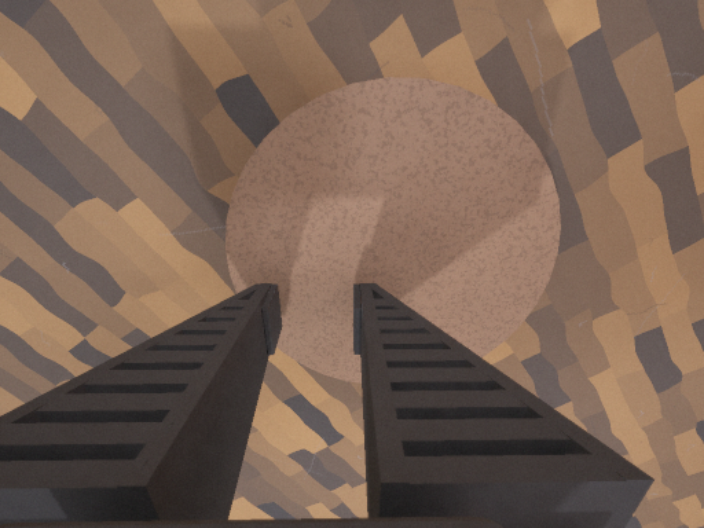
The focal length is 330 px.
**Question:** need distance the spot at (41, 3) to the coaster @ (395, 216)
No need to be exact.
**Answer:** 10 centimeters

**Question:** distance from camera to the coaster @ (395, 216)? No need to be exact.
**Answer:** 10 centimeters

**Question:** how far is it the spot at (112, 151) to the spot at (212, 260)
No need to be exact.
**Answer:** 4 centimeters

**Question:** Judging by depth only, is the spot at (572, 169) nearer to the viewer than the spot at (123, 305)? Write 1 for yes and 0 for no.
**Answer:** 1

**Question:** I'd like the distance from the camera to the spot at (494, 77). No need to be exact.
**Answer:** 9 centimeters

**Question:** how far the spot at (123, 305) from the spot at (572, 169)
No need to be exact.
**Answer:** 15 centimeters

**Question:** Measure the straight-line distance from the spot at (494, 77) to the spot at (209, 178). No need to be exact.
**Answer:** 8 centimeters

